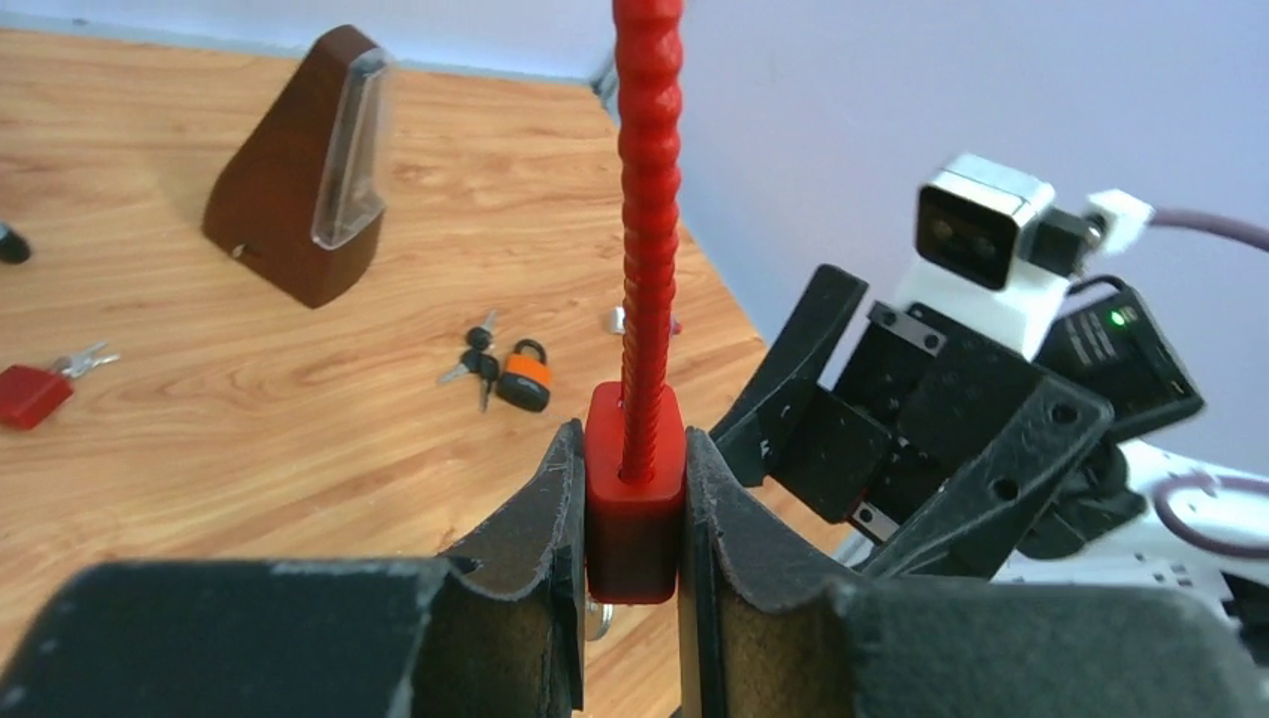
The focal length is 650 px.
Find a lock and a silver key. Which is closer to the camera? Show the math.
Lock: at (521, 388), depth ≈ 56.0 cm
Silver key: at (72, 365), depth ≈ 39.6 cm
Comparison: 39.6 < 56.0
Closer to the camera: silver key
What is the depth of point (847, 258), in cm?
82.5
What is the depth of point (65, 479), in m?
0.369
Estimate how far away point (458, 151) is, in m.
0.709
